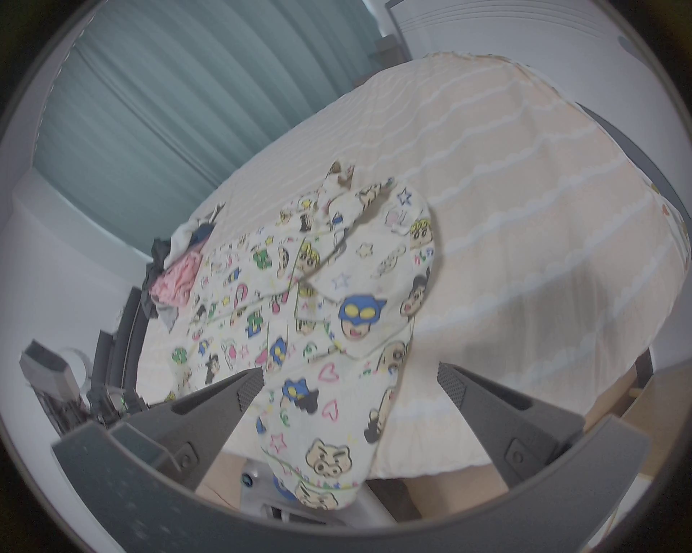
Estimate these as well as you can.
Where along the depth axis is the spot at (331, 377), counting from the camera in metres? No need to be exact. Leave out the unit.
0.18
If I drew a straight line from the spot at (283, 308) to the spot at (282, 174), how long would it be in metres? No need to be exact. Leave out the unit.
0.50
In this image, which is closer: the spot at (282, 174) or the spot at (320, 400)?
spot at (320, 400)
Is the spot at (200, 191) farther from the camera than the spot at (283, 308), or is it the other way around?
spot at (200, 191)
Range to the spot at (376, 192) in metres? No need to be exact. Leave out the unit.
0.26
